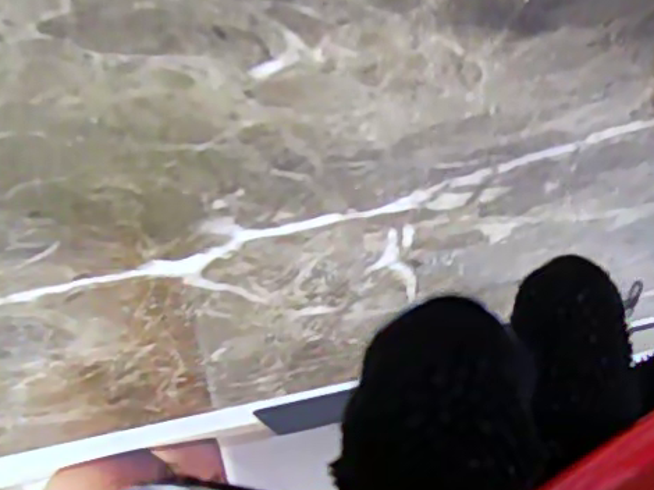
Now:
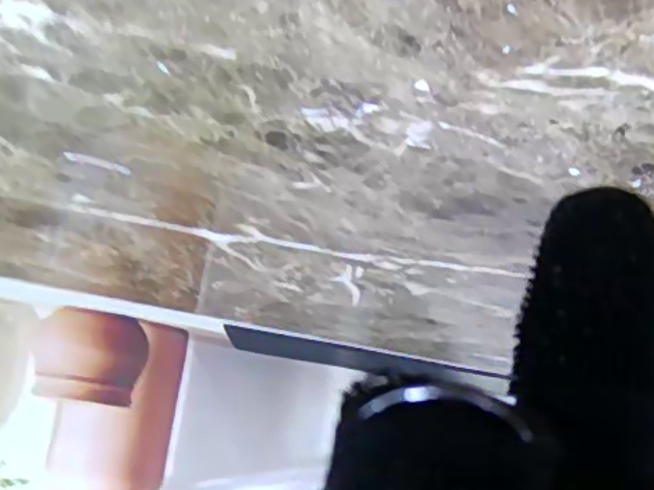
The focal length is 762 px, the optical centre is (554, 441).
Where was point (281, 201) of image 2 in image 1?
[248, 131]
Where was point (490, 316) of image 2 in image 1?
[611, 235]
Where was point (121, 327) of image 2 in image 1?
[134, 466]
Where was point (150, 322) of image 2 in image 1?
[166, 445]
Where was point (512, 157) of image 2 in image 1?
out of view
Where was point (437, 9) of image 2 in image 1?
out of view
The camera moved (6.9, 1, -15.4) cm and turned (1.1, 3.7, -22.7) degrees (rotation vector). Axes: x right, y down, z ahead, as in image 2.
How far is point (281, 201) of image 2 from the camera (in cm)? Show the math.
In image 1: (248, 131)
Lens distortion: small
Corrected for the turn = (248, 131) rotated by (-1.1, -3.7, 22.7) degrees = (338, 36)
Shift in y = 36 − 201 = -165 px
Pixels from centre = 36 − 441 = -405 px
Depth = (focal length × move down − pixels from centre × move ahead) / shift = (762 × 1 − (-405) × (-15.4)) / (-165) = (762 − 6237) / (-165) = -5475 / (-165) = 33.2 cm
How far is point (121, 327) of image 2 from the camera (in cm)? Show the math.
In image 1: (134, 466)
Lens distortion: small
Corrected for the turn = (134, 466) rotated by (-1.1, -3.7, 22.7) degrees = (90, 301)
Shift in x = 90 − 121 = -31 px
Pixels from centre = 90 − 554 = -464 px
Depth = (focal length × move right − pixels from centre × move ahead) / shift = (762 × 6.9 − (-464) × (-15.4)) / (-31) = (5257.8 − 7145.6) / (-31) = -1887.8 / (-31) = 60.9 cm
